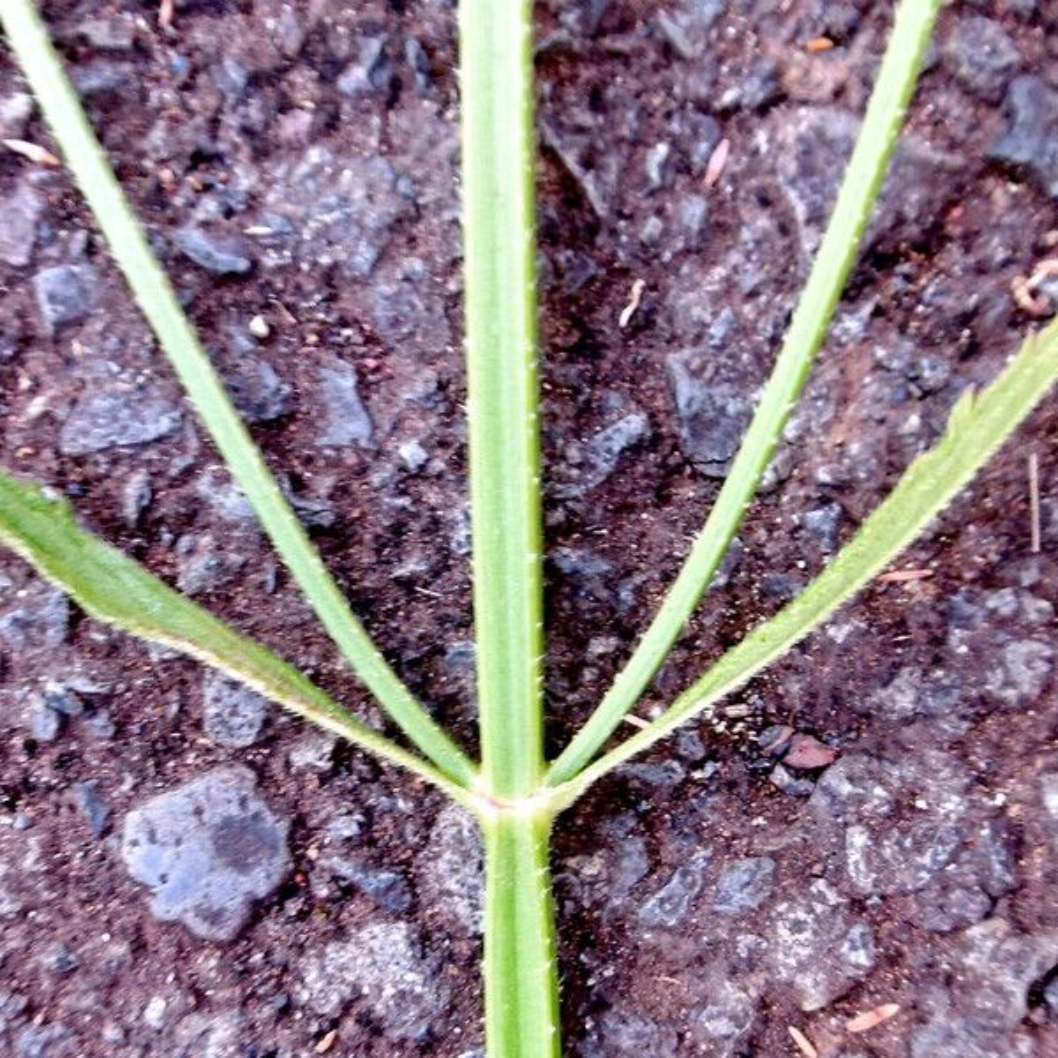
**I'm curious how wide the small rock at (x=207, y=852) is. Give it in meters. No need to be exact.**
0.01

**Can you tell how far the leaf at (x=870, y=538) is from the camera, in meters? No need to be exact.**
0.10

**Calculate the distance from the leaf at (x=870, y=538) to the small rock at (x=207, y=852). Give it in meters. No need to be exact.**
0.05

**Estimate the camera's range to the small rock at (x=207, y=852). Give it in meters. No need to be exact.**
0.11

